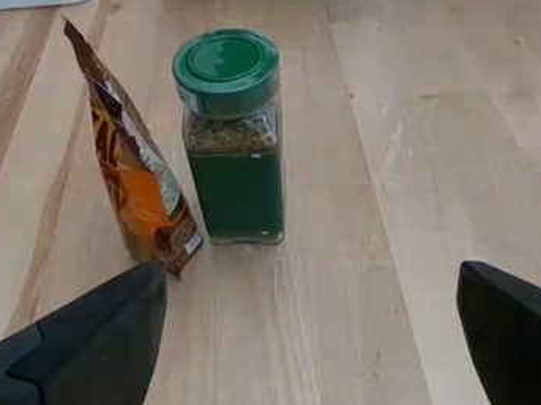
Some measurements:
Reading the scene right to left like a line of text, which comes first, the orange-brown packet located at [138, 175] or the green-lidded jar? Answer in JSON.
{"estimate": "the green-lidded jar"}

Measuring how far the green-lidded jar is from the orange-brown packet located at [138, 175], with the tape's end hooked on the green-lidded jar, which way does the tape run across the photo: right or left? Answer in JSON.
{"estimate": "left"}

